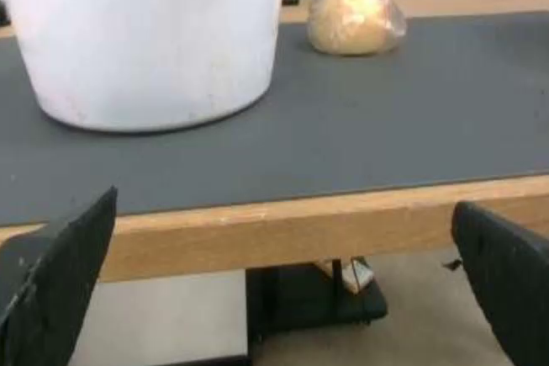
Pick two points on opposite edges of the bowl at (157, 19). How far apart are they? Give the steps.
Physical size ~ 18.8 cm
Edge pixels: (11, 19), (278, 19)
Apparent size = 278 - 11 = 267 px
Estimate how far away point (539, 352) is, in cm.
8.9
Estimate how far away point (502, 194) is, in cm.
24.1
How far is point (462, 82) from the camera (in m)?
0.373
